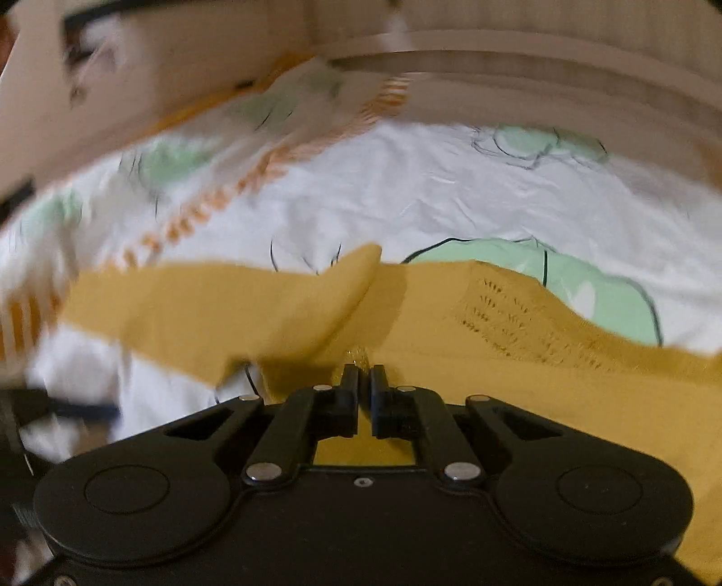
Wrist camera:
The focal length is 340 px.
Given point (622, 338) and point (124, 273), the farther one from the lens is point (124, 273).
Of point (342, 238) and point (420, 249), the one farther from the camera is point (342, 238).
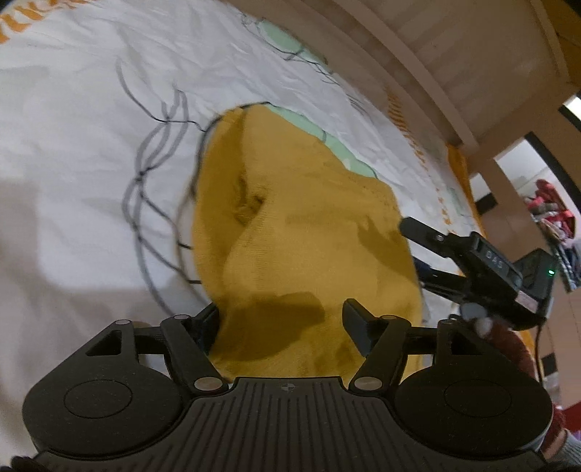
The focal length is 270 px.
Given point (123, 175) and point (454, 76), the farther one from the lens is point (454, 76).
Of point (445, 138) and point (195, 59), the one farther from the camera is point (445, 138).
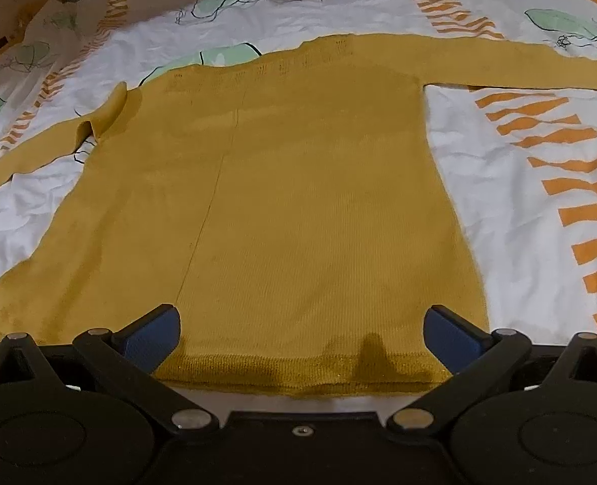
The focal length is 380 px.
Given point (528, 469) and point (247, 307), the farther one from the lens is point (247, 307).
Of point (142, 458) and point (380, 369), the one farther from the camera is point (380, 369).
